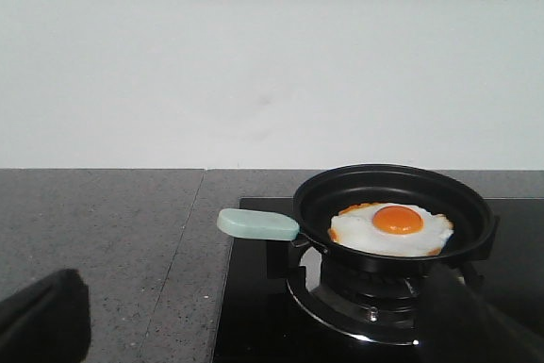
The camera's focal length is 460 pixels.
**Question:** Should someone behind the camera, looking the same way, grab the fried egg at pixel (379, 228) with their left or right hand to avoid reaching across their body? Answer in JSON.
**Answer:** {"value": "right"}

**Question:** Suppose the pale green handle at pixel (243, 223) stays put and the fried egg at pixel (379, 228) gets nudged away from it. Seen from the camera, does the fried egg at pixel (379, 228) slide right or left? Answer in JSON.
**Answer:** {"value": "right"}

